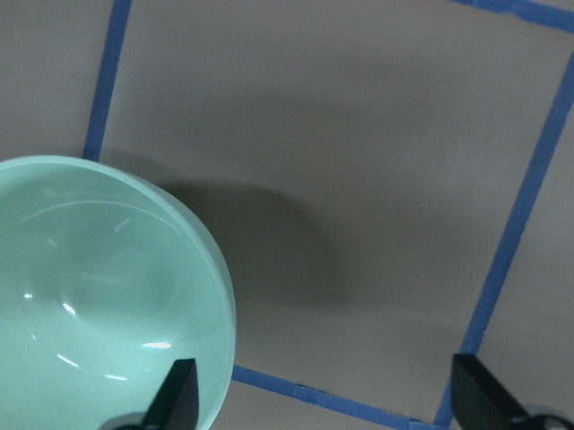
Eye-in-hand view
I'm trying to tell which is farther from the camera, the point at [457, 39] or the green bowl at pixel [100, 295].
the green bowl at pixel [100, 295]

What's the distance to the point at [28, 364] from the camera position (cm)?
21.6 centimeters

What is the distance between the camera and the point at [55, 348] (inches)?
8.8 inches

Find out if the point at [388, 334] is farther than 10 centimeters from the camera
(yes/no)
yes

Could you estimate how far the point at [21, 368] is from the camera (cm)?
21.4 centimeters

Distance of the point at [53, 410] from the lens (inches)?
8.3 inches

